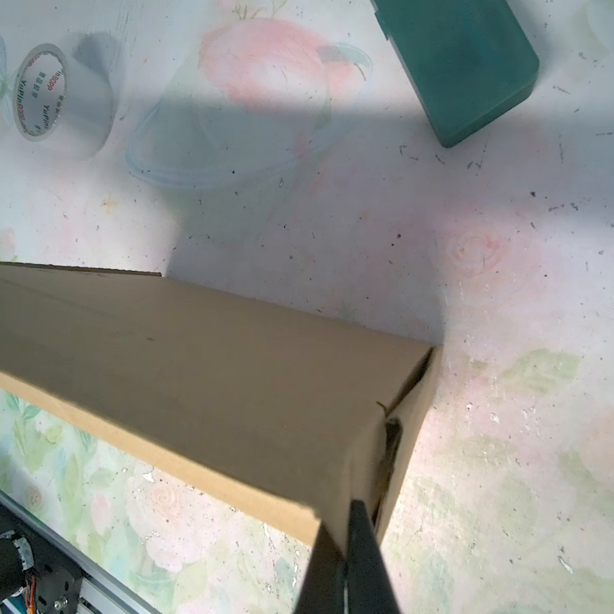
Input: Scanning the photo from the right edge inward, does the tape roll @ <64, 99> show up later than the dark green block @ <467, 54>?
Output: Yes
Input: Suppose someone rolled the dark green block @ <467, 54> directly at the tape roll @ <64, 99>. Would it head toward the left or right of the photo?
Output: Left
